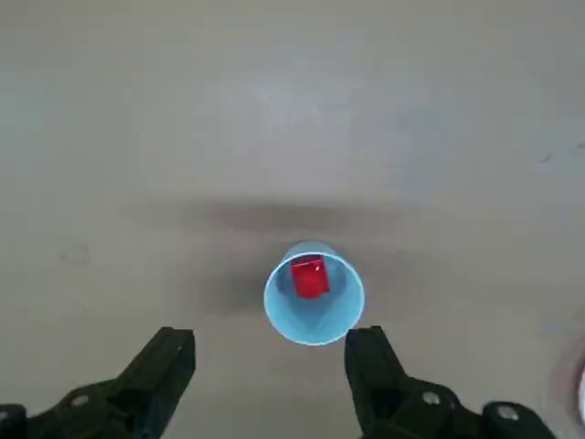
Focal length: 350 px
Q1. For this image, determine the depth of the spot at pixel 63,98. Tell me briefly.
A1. The spot at pixel 63,98 is at a depth of 32.2 centimeters.

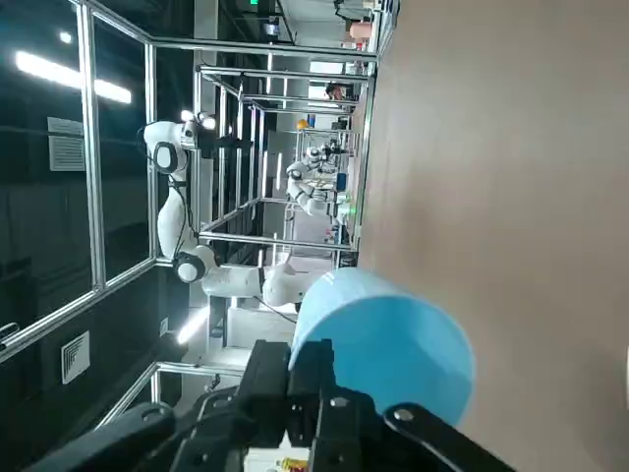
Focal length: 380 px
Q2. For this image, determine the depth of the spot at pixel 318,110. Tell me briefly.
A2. The spot at pixel 318,110 is at a depth of 495.3 centimeters.

